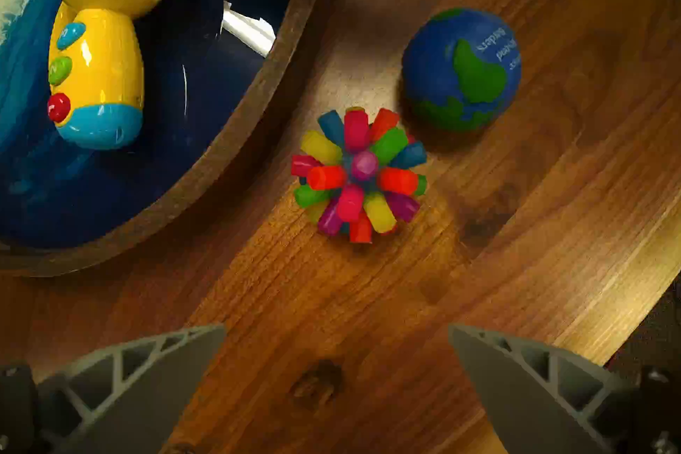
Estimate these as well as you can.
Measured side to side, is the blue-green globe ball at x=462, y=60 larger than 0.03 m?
yep
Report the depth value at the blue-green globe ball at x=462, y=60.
About 15.2 cm.
